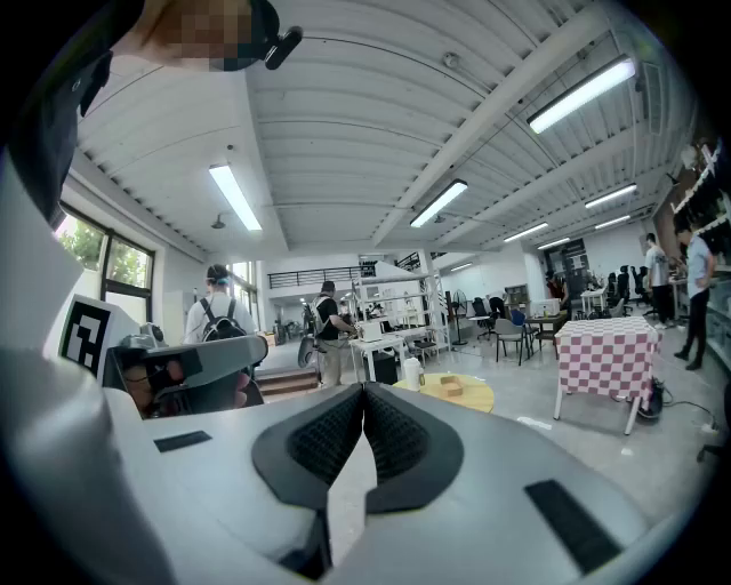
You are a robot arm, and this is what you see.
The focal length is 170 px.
Of the spot at pixel (336, 226) and the spot at pixel (286, 165), which sits deeper in the scene? Format: JSON

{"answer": "spot at pixel (336, 226)"}

How far would I have to move to get from the table located at (470, 398) to the spot at pixel (512, 200) in a straight line in feet? Format: JSON

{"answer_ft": 11.7}

